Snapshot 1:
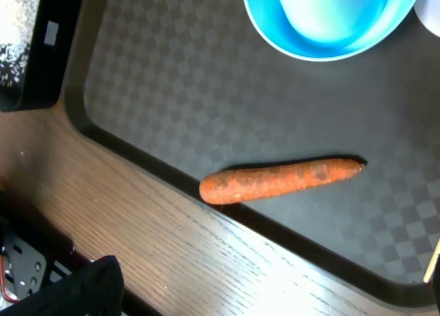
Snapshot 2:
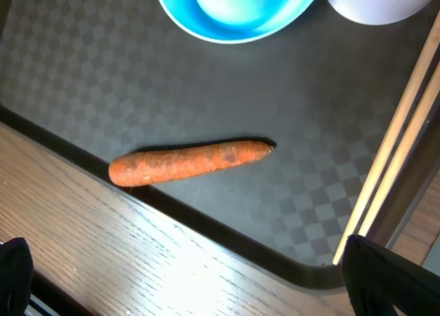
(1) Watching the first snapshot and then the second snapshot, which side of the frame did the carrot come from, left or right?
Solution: Right.
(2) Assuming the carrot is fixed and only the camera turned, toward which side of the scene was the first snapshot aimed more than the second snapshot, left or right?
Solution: Left.
